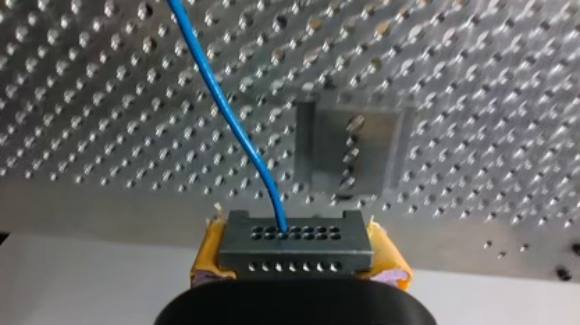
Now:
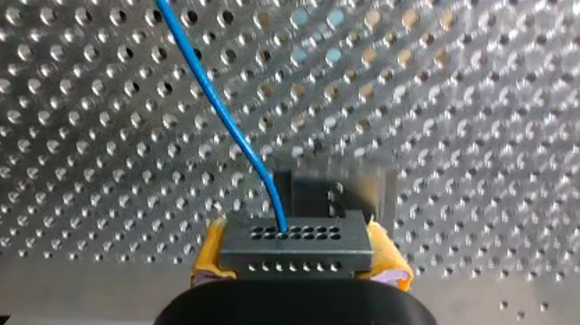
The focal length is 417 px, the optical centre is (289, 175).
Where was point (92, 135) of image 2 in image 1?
[102, 58]
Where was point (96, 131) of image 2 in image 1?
[107, 54]
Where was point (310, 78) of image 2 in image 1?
[328, 11]
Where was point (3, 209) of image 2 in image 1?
[10, 128]
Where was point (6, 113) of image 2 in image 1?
[14, 29]
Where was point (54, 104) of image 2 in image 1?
[65, 23]
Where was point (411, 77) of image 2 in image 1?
[428, 16]
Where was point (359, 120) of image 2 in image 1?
[372, 58]
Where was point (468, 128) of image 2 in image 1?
[476, 73]
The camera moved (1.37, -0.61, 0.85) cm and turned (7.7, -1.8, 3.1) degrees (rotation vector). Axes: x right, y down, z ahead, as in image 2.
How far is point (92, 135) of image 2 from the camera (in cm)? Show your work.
Same point in image 1: (102, 58)
Lens distortion: small
Corrected for the turn = (102, 58) rotated by (-7.7, 1.8, -3.1) degrees = (118, 127)
Shift in x = 118 − 92 = 26 px
Pixels from centre = 118 − 289 = -171 px
Depth = (focal length × move right − pixels from centre × move ahead) ÷ shift = (417 × 1.37 − (-171) × 0.85) ÷ 26 = (571.29 − (-145.35)) ÷ 26 = 716.64 ÷ 26 = 27.6 cm
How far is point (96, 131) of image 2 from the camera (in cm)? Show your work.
Same point in image 1: (107, 54)
Lens distortion: small
Corrected for the turn = (107, 54) rotated by (-7.7, 1.8, -3.1) degrees = (123, 123)
Shift in x = 123 − 96 = 27 px
Pixels from centre = 123 − 289 = -166 px
Depth = (focal length × move right − pixels from centre × move ahead) ÷ shift = (417 × 1.37 − (-166) × 0.85) ÷ 27 = (571.29 − (-141.1)) ÷ 27 = 712.39 ÷ 27 = 26.4 cm
